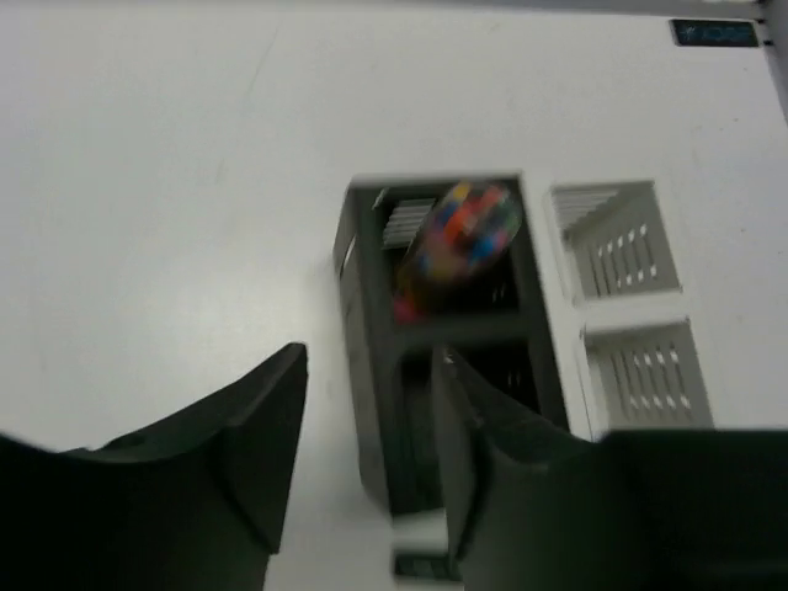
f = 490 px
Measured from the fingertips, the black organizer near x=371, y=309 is 0.11 m away.
